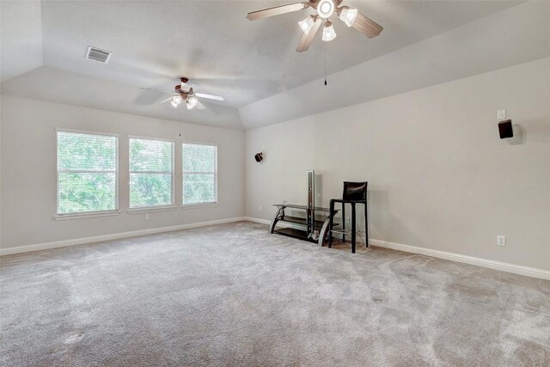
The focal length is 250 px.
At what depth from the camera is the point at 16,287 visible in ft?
9.37

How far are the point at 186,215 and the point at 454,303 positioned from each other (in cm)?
545

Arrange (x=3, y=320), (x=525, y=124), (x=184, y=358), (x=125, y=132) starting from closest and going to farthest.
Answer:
(x=184, y=358), (x=3, y=320), (x=525, y=124), (x=125, y=132)

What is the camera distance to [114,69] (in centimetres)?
403

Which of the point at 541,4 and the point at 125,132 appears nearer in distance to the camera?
the point at 541,4

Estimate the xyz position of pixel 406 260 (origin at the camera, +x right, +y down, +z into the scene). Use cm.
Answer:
(193, 113, 371)

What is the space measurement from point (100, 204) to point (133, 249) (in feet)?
4.62

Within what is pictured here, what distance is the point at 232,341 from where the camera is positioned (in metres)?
1.90

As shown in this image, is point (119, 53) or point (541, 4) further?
point (119, 53)

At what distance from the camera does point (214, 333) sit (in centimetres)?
200

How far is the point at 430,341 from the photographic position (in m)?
1.89

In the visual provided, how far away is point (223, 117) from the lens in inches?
257

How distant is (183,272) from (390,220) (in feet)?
11.2

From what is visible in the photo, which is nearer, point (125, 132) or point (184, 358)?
point (184, 358)

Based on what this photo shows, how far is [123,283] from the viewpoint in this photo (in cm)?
299

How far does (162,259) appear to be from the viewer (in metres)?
3.84

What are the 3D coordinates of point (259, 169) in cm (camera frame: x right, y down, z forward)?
(-41, -38, 694)

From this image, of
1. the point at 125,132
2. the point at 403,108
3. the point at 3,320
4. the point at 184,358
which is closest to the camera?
the point at 184,358

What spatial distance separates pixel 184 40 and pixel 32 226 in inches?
161

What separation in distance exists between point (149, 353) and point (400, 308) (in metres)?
2.14

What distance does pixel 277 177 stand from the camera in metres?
6.46

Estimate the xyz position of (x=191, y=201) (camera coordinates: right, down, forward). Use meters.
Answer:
(-2.11, 0.45, 6.38)

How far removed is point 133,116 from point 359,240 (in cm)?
527
